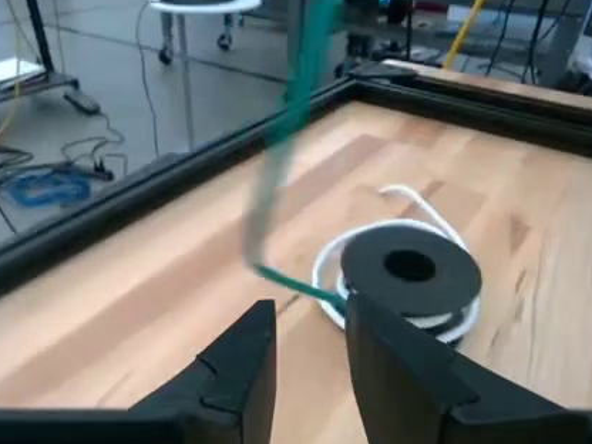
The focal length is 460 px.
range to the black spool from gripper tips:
145 millimetres
